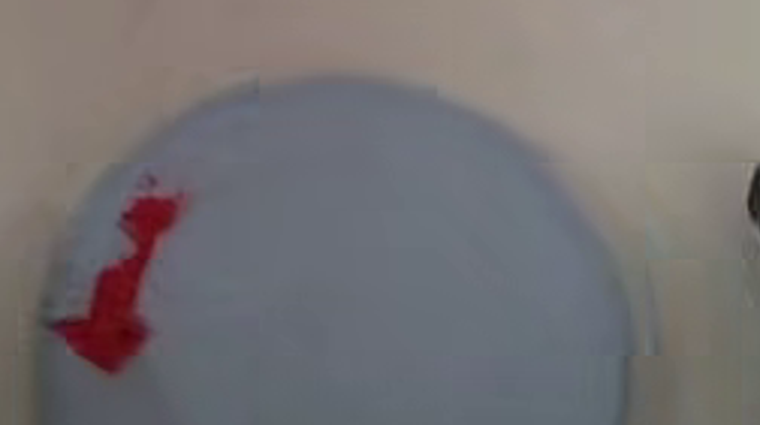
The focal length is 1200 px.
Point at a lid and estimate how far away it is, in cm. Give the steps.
Pixel: (339, 363)
Edge pixels: (37, 372), (628, 372)
Size in the image = 628 - 37 = 591 px
True size ≈ 4.7 cm
Depth = focal length * true size / size in the image = 1200 * 4.7 / 591 = 9.5 cm
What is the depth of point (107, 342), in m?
0.094
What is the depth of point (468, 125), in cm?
10.6
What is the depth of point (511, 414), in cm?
9.3
